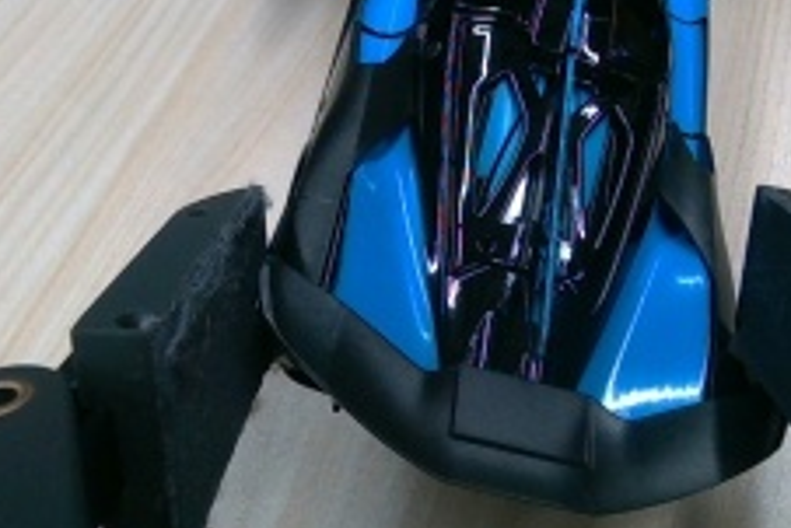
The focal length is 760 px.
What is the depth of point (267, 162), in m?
0.17
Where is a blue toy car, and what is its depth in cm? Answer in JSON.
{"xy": [498, 291], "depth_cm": 8.6}
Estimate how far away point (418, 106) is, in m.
0.10
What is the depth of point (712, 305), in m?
0.09
